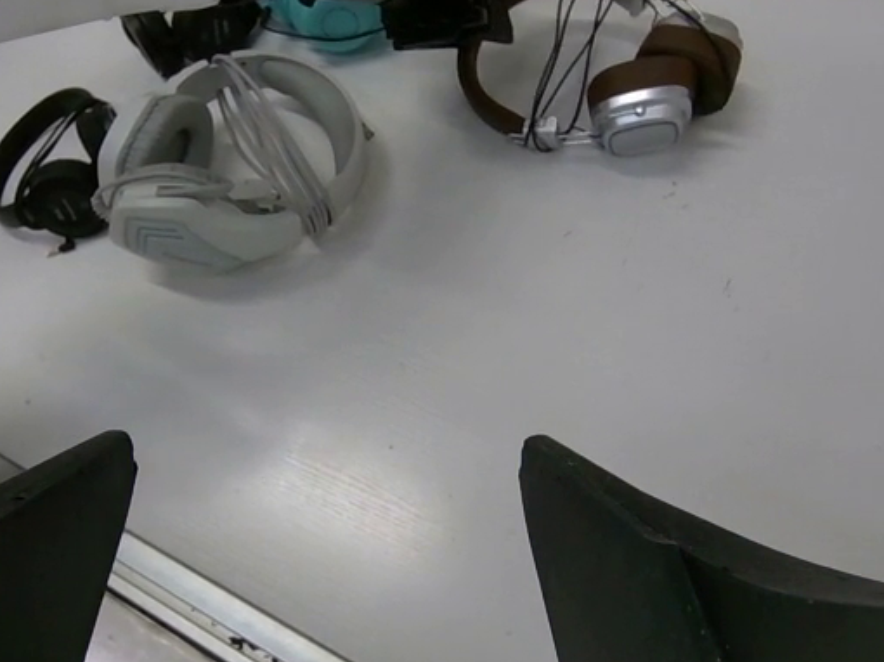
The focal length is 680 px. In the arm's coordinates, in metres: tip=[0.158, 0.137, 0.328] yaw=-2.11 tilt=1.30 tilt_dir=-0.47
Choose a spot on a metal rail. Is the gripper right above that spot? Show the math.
Metal rail: at (300, 643)
Where the gripper would land: (458, 589)
Gap right in the image: about -0.104 m
Gap up in the image: about -0.032 m
Image right, in the arm's axes = (cos(yaw), sin(yaw)) = (cos(-2.11), sin(-2.11)) = (-0.513, -0.858)
Image up, in the arm's axes = (-sin(yaw), cos(yaw)) = (0.858, -0.513)
Move = gap right * image right + gap up * image up = -0.104 * (-0.513, -0.858) + (-0.032) * (0.858, -0.513) = (0.026, 0.106) m
Goal = tip + move = (0.158, 0.137) + (0.026, 0.106) = (0.184, 0.243) m
Distance to move = sqrt(0.026^2 + 0.106^2) = 0.109 m
Lined up (within 0.02 m)? 0.109 >= 0.02, so no
